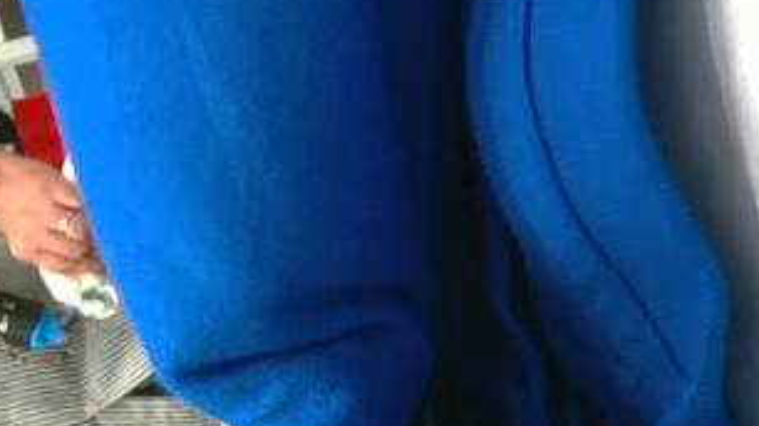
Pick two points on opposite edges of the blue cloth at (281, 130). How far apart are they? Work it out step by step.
Actual size ≈ 5.9 cm
Endpoints: (75, 159), (635, 82)
Apparent size = √((635 - 75)² + (159 - 82)²) = 565 px
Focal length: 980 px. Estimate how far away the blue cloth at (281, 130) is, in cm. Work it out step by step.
Distance = focal length × actual size / apparent size = 980 × 5.9 / 565 = 10.2 cm
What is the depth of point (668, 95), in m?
0.099
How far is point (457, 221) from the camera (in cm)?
11.6
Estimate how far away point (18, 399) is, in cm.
107.6
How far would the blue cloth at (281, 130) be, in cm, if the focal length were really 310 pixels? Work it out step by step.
Distance = focal length × actual size / apparent size = 310 × 5.9 / 565 = 3.2 cm
